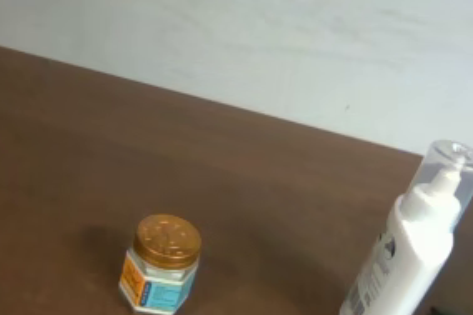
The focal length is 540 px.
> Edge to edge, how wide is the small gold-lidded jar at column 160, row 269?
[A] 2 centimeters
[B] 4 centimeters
B
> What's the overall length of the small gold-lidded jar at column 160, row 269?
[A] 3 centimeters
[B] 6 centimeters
B
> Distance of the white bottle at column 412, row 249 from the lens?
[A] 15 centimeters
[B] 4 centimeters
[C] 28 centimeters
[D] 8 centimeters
C
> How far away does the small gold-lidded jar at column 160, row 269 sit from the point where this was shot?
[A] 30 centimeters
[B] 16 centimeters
A
